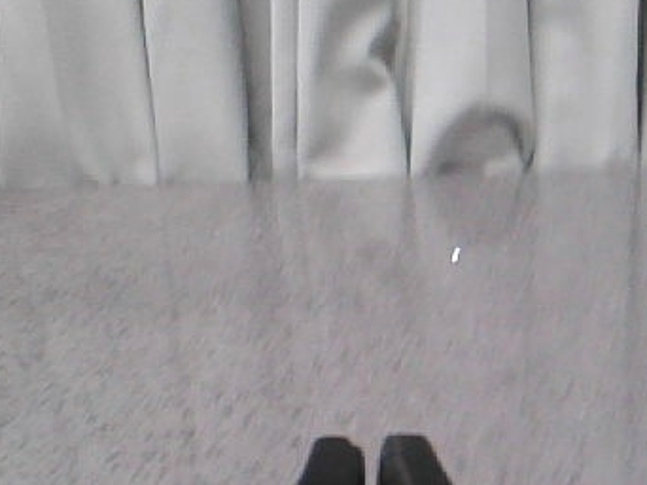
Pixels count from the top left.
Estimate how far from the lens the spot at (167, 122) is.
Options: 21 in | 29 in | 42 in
29 in
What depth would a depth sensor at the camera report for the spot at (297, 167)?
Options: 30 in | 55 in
30 in
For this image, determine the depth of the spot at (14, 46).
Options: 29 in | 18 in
29 in
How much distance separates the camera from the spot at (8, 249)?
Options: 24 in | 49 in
24 in
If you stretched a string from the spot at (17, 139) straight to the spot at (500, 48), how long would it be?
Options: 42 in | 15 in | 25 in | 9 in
15 in
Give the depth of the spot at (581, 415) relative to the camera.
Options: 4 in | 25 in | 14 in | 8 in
14 in
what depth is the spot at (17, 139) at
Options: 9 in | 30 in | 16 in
30 in
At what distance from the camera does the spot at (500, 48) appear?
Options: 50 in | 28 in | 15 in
28 in
